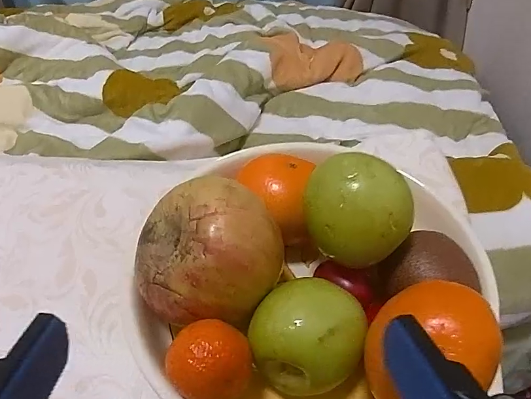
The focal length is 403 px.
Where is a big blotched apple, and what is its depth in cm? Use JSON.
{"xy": [209, 262], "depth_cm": 16.0}
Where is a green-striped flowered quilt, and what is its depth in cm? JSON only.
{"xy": [157, 89], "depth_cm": 68.7}
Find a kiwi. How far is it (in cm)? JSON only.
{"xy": [438, 262], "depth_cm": 17.5}
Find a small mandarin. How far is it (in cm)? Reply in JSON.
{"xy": [209, 361], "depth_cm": 14.8}
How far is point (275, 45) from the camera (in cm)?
77.3
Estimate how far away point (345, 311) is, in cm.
15.5
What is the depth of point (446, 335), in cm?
12.5
